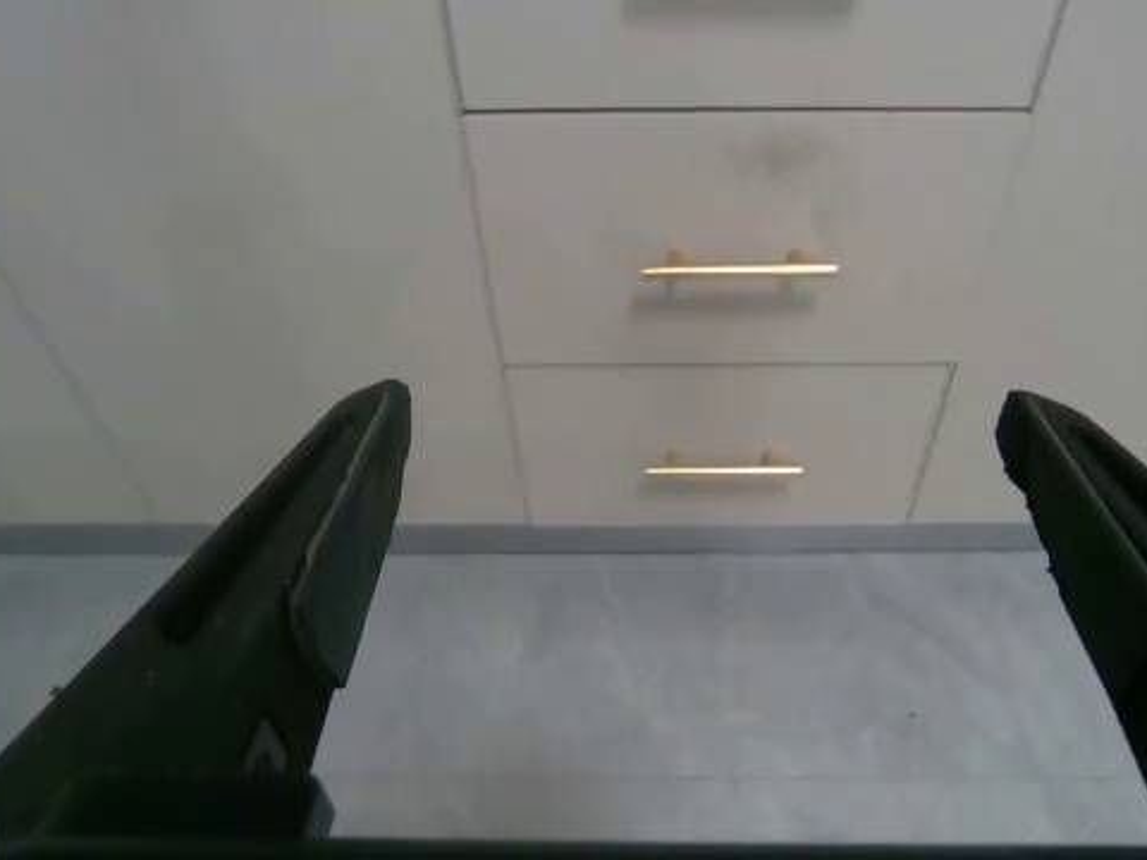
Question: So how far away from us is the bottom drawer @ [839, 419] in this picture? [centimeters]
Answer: 71.0 cm

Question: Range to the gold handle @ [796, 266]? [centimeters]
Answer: 60.6 cm

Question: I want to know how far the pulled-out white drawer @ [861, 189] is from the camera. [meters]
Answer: 0.566 m

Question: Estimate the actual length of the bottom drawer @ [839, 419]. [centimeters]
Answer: 37.8 cm

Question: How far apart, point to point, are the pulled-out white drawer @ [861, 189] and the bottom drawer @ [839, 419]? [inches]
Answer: 8.6 in

